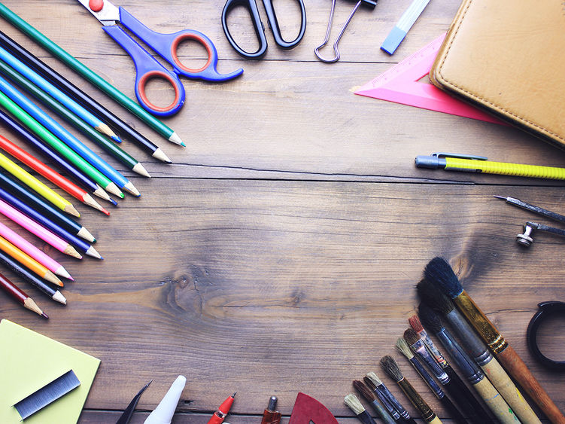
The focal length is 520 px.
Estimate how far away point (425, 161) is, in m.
0.372
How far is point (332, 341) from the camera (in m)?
0.368
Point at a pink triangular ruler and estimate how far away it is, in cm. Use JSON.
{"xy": [420, 91], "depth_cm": 38.1}
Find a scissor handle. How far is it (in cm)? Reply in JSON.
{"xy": [172, 47], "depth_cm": 37.3}
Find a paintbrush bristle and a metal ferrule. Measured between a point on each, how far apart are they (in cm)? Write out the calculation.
Paintbrush bristle: pixel (443, 276), depth ≈ 36.1 cm
Metal ferrule: pixel (481, 323), depth ≈ 36.0 cm
Offset in the image plane ≈ 4.1 cm
Depth offset = 36.1 − 36.0 = 0.1 cm
Total distance = √(offset in the image plane² + depth offset²) = √(4.1² + 0.1²) = 4.1 cm
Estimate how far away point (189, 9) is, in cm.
38.0
